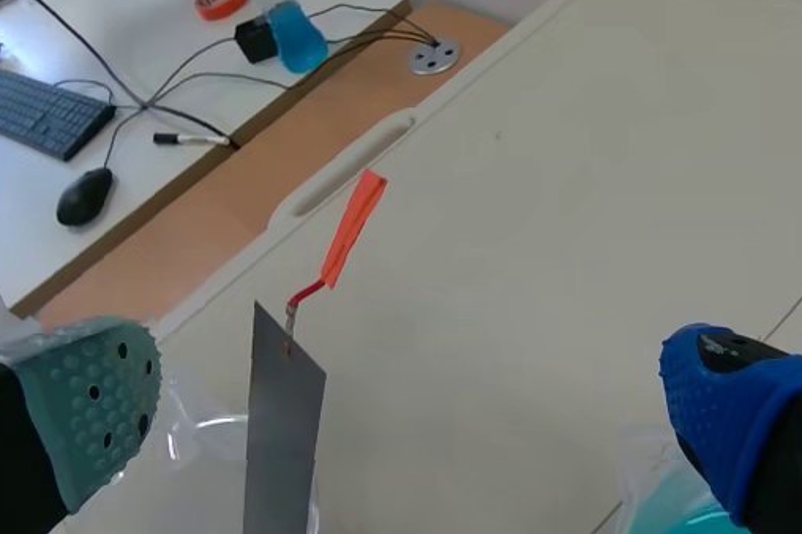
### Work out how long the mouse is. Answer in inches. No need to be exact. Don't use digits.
Four inches

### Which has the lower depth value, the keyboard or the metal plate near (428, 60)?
The metal plate

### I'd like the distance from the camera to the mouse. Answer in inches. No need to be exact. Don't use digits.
Thirty-two inches

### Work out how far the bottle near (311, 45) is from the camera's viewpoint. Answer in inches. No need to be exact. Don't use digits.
Thirty-four inches

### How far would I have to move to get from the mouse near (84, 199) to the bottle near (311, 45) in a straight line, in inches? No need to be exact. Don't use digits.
Fifteen inches

